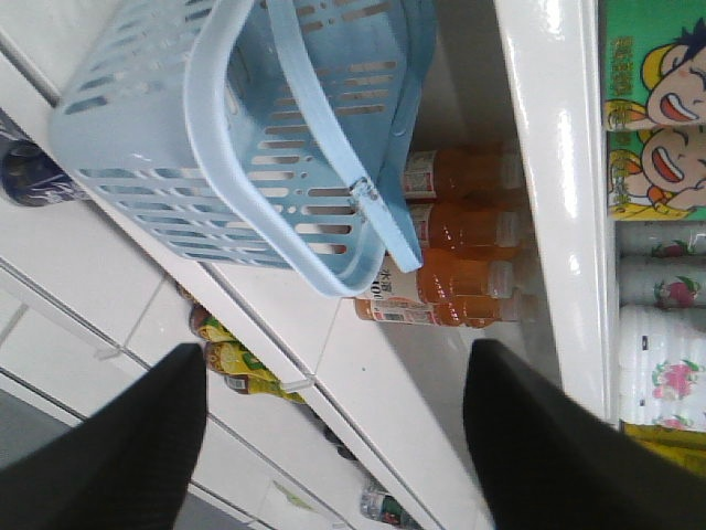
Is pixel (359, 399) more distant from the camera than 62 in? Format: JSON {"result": false}
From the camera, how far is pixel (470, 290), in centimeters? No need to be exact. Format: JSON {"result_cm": 59}
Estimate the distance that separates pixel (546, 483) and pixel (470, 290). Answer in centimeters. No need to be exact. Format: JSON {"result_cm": 52}
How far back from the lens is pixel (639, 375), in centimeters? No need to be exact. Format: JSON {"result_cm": 53}
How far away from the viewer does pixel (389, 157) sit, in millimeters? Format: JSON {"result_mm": 426}
